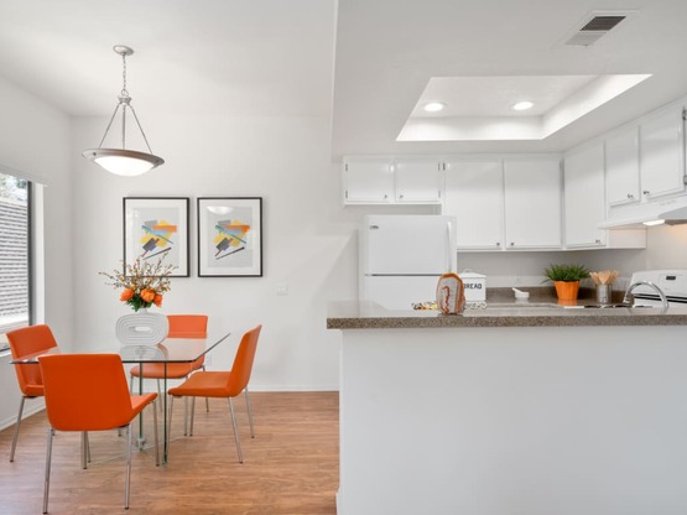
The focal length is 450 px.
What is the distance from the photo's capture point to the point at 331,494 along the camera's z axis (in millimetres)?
2388

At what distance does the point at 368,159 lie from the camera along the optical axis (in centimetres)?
407

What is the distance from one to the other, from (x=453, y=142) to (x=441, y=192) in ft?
1.60

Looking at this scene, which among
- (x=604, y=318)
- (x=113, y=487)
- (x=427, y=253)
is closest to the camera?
(x=604, y=318)

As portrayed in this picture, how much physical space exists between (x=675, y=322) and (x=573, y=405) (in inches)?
19.5

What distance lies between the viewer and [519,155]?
407 cm

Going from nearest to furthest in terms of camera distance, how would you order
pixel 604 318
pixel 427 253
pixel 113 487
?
pixel 604 318
pixel 113 487
pixel 427 253

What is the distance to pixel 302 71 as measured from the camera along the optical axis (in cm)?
338

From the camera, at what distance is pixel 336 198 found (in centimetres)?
440

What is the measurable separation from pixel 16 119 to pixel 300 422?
3.31m

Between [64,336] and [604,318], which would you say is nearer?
[604,318]

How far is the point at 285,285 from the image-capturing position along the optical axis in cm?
437

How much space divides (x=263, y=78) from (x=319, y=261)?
174 cm

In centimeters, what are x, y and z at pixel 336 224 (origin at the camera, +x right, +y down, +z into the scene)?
(-7, -32, 440)

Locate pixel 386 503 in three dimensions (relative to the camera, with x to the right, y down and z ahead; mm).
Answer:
(165, 939, 1719)

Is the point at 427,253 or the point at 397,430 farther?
the point at 427,253

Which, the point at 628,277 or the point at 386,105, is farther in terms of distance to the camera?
the point at 628,277

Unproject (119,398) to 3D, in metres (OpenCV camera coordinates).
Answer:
(-1.12, 0.70, 2.23)

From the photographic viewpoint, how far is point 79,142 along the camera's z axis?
4.31 meters

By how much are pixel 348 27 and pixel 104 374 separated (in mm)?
1965

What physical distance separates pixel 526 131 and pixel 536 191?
1.99ft

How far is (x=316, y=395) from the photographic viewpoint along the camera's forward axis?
4203mm

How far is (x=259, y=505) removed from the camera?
227cm
